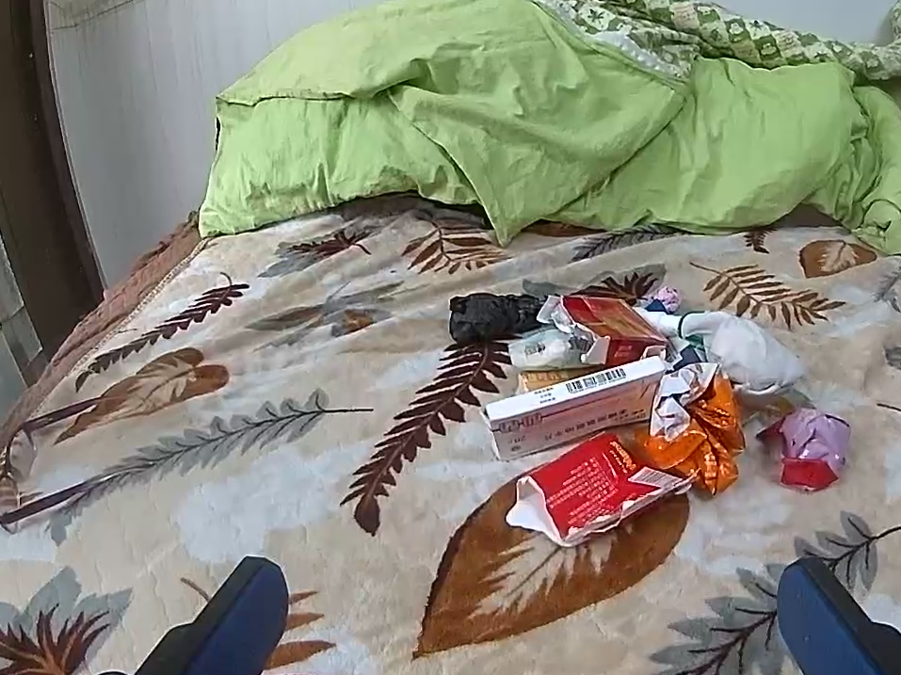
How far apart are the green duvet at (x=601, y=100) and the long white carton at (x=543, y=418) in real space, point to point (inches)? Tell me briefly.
It's about 21 inches.

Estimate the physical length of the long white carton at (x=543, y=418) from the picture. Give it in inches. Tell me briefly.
It's 4 inches long.

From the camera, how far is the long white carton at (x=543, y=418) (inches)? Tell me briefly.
Close to 14 inches.

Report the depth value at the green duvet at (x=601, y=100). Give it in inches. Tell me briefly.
27 inches.

